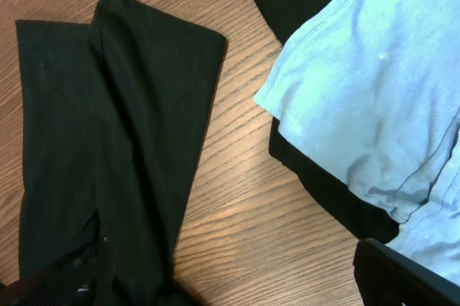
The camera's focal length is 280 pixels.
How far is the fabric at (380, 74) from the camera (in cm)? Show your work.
True size ≈ 13.1 cm
Edges: (296, 32), (457, 114)
Apparent size = √((457 − 296)² + (114 − 32)²) = 181 px
Depth = focal length × true size ÷ apparent size = 280 × 13.1 ÷ 181 = 20.3 cm
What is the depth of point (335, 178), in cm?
23.8
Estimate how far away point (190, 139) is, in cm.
27.5
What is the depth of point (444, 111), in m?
0.195
